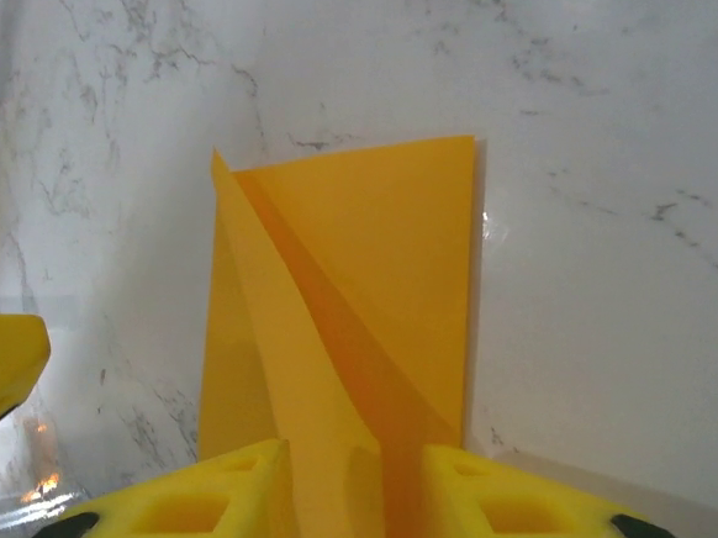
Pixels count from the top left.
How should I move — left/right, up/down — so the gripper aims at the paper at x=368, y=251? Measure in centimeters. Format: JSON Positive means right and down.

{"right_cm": 0.2, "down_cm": -2.9}

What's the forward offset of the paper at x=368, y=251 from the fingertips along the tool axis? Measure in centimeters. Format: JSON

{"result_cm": 4.0}

